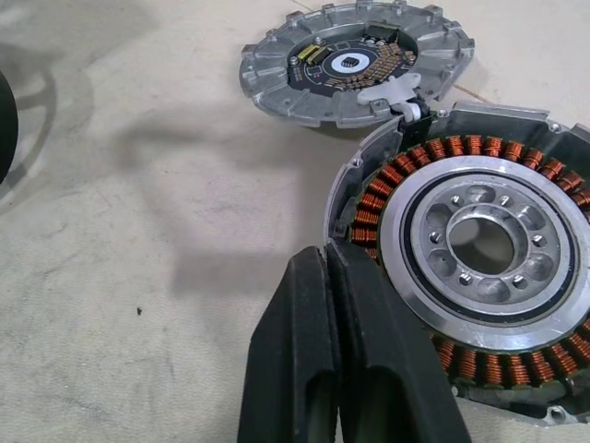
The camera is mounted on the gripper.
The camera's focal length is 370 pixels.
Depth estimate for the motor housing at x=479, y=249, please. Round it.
Somewhere near 0.11 m.
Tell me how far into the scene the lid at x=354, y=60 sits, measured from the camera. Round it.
It's 0.16 m away.
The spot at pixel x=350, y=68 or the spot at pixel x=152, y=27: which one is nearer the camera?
The spot at pixel x=350, y=68 is in front.
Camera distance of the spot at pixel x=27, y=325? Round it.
I'd estimate 0.13 m.
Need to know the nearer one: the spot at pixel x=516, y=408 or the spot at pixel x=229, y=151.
the spot at pixel x=516, y=408
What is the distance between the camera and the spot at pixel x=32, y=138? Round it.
About 0.17 m.
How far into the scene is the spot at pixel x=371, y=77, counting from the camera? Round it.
Roughly 0.14 m.
